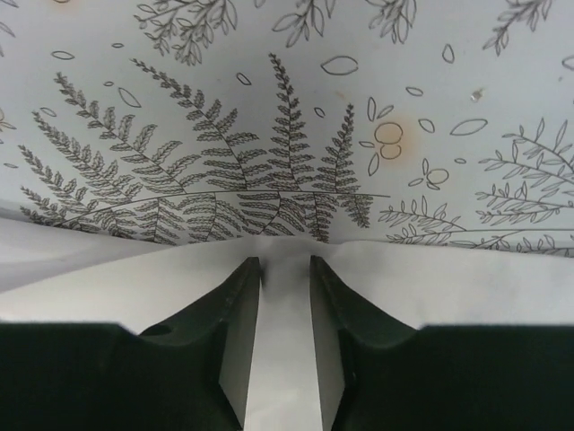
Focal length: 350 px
From the viewpoint of this photo, point column 528, row 343 is 0.033 m away.
Depth-wise, point column 484, row 298 exceeds point column 247, row 121 by 0.028 m.
The depth at point column 552, row 101 is 0.103 m.
A straight line from point column 524, row 228 to point column 247, row 121 would be 0.109 m long.
Between point column 524, row 228 and point column 395, row 110, the lens is nearest to point column 395, row 110.
